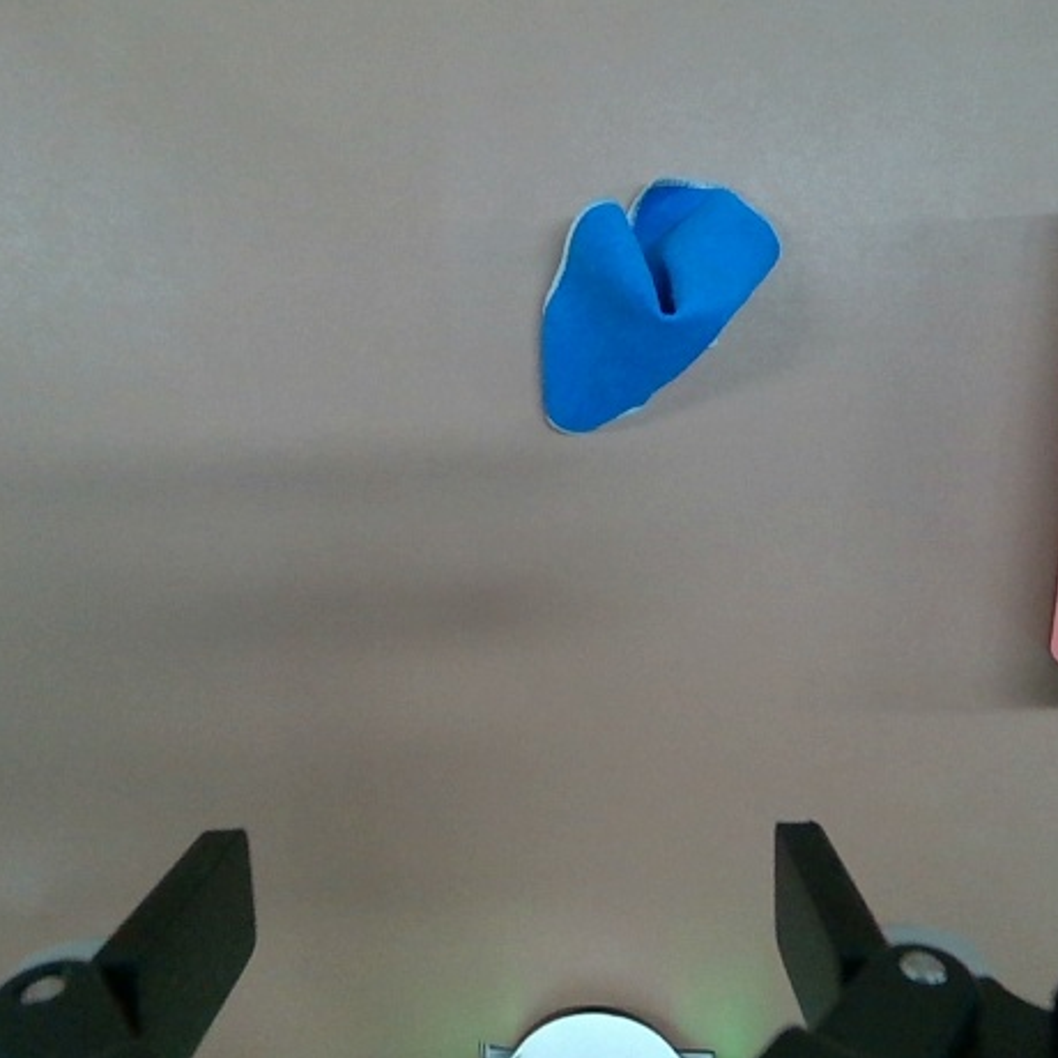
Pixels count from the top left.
What is the true length of the blue cloth at (649, 286), not its size in pixels? In millimeters, please. A rough figure will do. Digits only.
178
